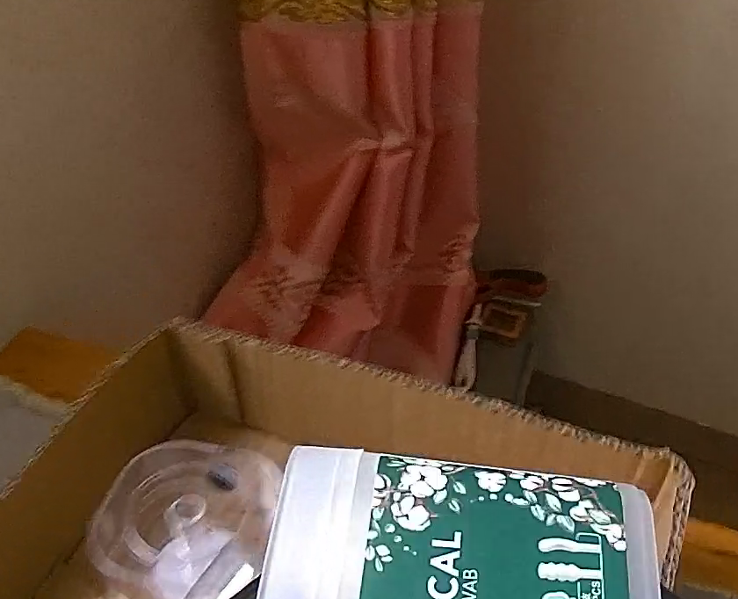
In this image, the depth of pixel [457, 12] is roughly 0.623 m.
Pixel [629, 68] is at a depth of 0.771 m.
In this image, pixel [548, 331] is behind pixel [25, 582] by roughly 0.795 m.
The depth of pixel [169, 309] exceeds that of pixel [277, 372] by 0.403 m.
